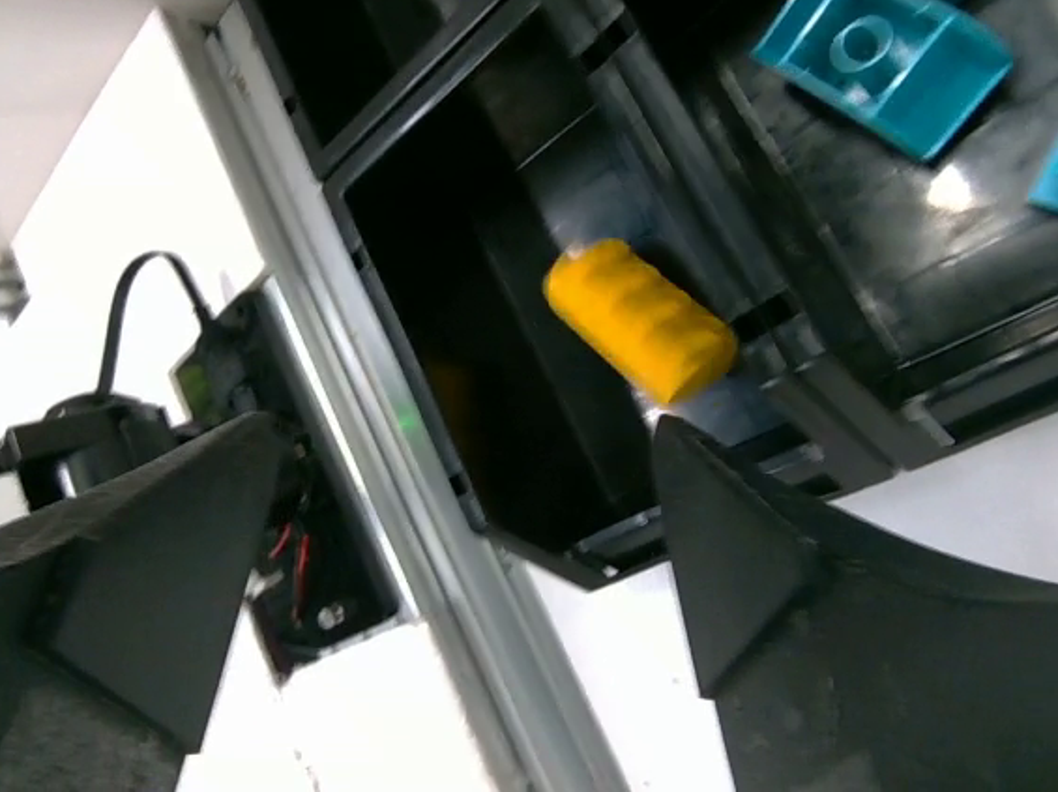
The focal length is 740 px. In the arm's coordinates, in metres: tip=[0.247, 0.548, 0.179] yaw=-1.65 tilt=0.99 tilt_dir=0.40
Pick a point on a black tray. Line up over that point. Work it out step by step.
Black tray: at (925, 272)
Where the gripper would land: (673, 387)
Gap right in the image ≈ 0.067 m
Gap up in the image ≈ 0.037 m
Image right, in the arm's axes = (cos(yaw), sin(yaw)) = (cos(-1.65), sin(-1.65)) = (-0.079, -0.997)
Image up, in the arm's axes = (-sin(yaw), cos(yaw)) = (0.997, -0.079)
Move = gap right × image right + gap up × image up = 0.067 × (-0.079, -0.997) + 0.037 × (0.997, -0.079) = (0.032, -0.070) m
Target = tip + move = (0.247, 0.548) + (0.032, -0.070) = (0.279, 0.478) m
Length of the move = √(0.032² + (-0.070)²) = 0.077 m
Already lined up (within 0.02 m)? 0.077 ≥ 0.02, so no
